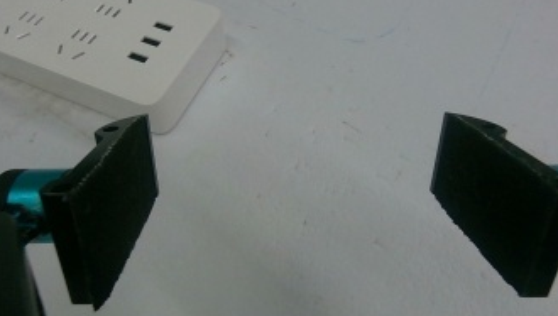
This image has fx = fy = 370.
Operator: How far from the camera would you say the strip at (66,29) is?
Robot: 9 inches
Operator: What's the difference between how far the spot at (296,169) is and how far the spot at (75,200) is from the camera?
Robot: 6 inches
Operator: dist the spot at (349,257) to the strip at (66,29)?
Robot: 8 inches
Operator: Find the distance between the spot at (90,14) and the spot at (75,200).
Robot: 8 inches
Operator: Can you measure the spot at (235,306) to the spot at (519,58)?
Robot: 10 inches
